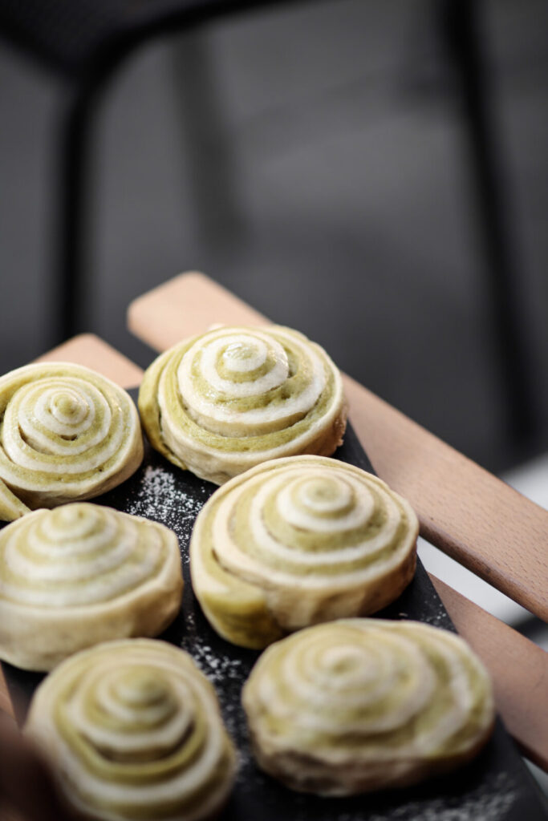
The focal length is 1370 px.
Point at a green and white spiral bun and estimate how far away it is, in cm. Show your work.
Pixel: (366, 705)
Edges: (247, 717), (491, 693)
Apparent span = √((491 - 247)² + (717 - 693)²) = 245 px
Physical span ≈ 7.2 cm
Distance = focal length × physical span / apparent span = 1370 × 7.2 / 245 = 40.3 cm
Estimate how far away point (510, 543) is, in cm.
51.7
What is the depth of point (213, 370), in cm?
49.7
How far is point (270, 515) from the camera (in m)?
0.45
